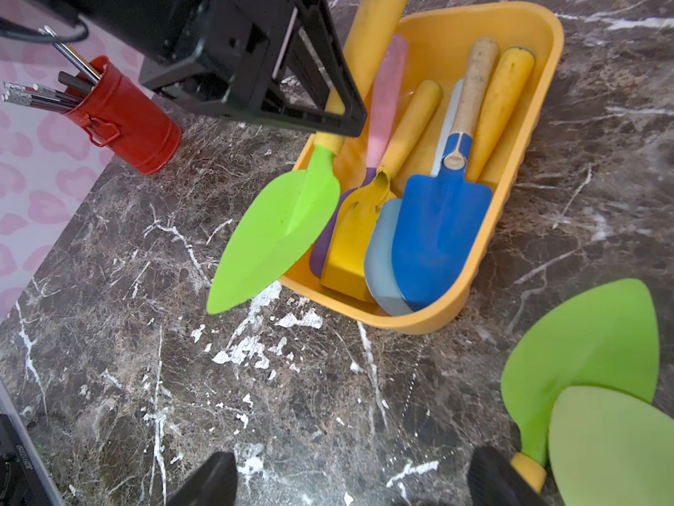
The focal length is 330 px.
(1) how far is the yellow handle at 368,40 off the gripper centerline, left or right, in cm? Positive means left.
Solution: -1.0
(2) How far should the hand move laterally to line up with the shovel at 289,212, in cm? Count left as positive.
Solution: 3.8
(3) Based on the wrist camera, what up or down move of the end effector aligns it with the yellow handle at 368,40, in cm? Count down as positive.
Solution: -11.7
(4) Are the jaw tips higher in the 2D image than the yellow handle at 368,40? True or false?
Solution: False
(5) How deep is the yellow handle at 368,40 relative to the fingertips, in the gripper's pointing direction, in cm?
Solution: 15.5
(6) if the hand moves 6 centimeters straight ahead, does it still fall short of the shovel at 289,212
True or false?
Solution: True
